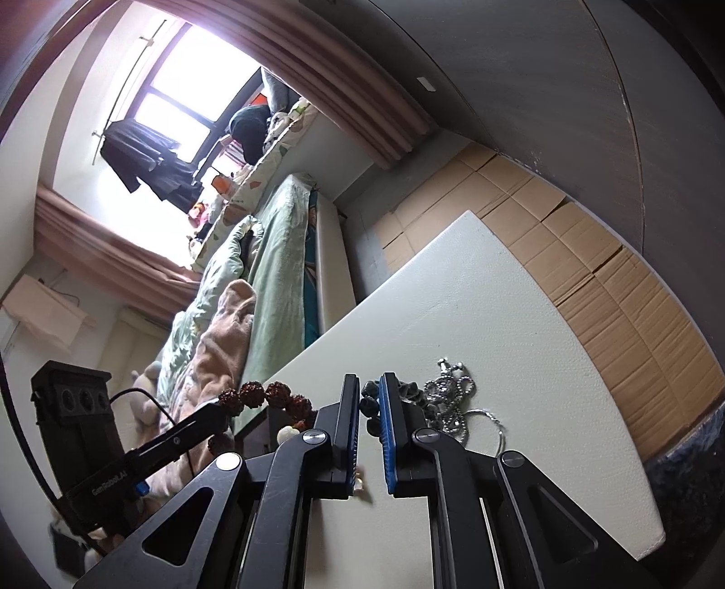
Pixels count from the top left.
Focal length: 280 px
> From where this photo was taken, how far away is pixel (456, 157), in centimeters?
114.7 cm
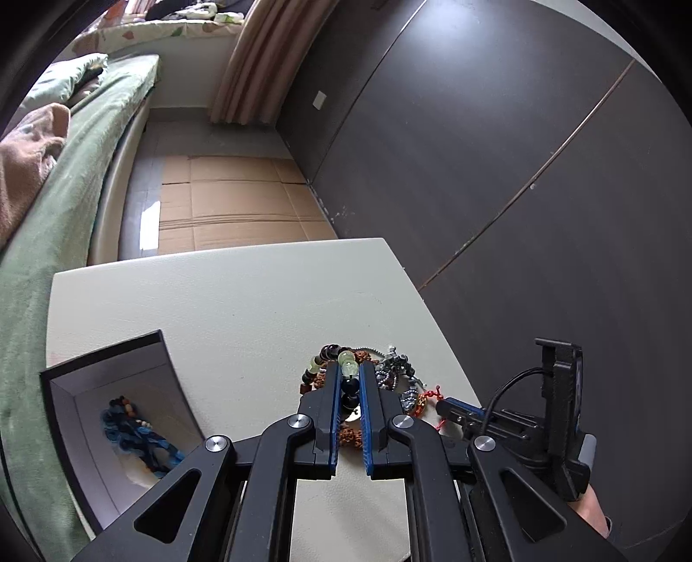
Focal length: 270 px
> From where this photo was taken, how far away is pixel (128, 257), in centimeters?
60.2 cm
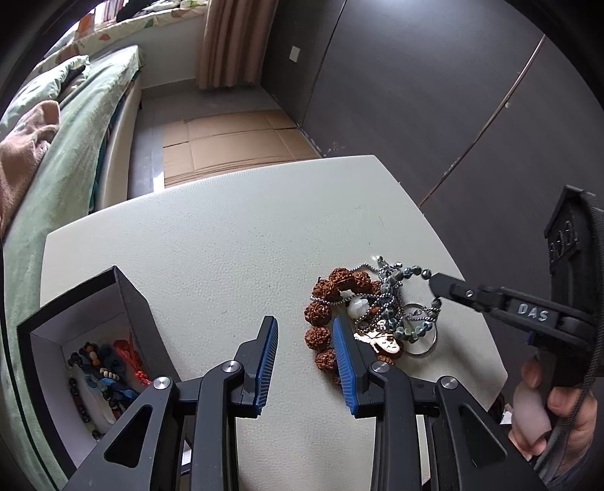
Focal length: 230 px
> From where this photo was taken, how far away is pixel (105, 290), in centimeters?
10.1 cm
